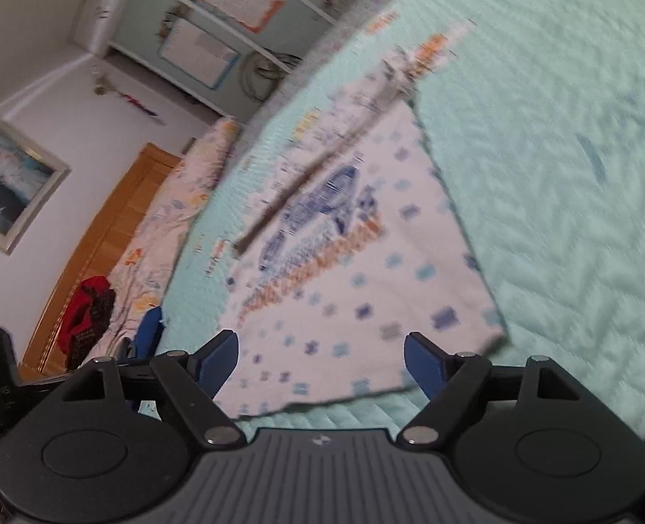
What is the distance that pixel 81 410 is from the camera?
0.055m

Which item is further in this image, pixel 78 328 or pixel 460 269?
pixel 78 328

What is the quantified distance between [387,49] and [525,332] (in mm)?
557

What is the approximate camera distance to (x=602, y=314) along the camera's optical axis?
0.104m

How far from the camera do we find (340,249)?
0.980ft

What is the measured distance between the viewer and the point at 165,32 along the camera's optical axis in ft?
6.937

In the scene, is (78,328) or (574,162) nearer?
(574,162)

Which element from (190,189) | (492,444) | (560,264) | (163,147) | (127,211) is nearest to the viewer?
(492,444)

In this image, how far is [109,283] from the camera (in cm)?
129.2

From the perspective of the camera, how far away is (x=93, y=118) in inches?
77.93

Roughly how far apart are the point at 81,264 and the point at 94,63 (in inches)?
80.88

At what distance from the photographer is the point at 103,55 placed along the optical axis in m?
2.187

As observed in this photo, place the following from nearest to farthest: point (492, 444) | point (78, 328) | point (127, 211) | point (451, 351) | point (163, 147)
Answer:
1. point (492, 444)
2. point (451, 351)
3. point (78, 328)
4. point (127, 211)
5. point (163, 147)

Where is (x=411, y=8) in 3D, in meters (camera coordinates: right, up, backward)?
(0.181, 0.515, -0.530)

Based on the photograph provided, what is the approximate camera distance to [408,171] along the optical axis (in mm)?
260

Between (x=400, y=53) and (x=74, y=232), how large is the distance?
6.630 feet

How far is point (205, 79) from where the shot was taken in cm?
247.5

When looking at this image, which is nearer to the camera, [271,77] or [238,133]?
[238,133]

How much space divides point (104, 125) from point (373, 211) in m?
2.628

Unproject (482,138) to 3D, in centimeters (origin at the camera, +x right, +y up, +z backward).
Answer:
(11.6, 8.9, -21.5)

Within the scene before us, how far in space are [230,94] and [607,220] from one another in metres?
3.003

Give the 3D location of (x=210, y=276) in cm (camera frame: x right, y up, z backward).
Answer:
(-23.8, -3.1, -69.5)

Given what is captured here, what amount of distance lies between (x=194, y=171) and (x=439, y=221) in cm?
163.7
